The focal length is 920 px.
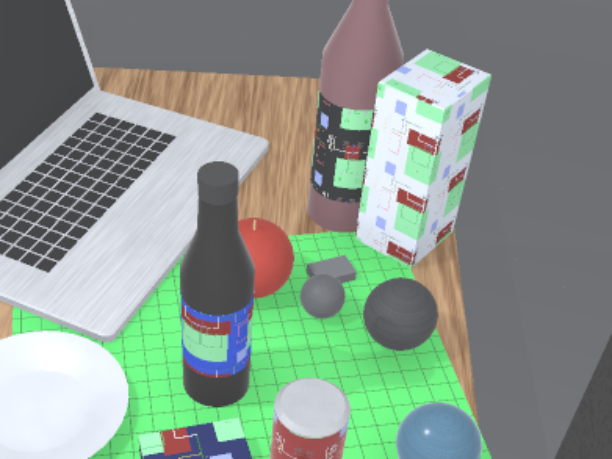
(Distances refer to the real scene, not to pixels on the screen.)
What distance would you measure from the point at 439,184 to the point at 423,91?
97 mm

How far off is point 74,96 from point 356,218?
386 mm

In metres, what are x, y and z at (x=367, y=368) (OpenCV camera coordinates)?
(0.056, 0.127, 0.843)

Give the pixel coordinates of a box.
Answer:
[420,155]

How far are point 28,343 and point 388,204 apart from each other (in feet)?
1.227

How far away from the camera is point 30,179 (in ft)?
3.288

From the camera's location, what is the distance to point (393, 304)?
2.698 ft

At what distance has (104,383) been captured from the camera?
2.590 feet

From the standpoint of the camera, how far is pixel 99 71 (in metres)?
1.208

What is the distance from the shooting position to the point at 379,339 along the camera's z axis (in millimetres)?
836

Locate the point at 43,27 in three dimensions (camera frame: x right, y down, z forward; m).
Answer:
(-0.300, -0.231, 1.048)

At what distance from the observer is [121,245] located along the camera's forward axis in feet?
3.053

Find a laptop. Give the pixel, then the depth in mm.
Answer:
(16,140), 1019 mm

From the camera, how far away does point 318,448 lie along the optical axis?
2.059ft

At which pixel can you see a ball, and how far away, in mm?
(399,314), 820 mm

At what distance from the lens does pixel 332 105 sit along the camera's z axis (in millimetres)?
899
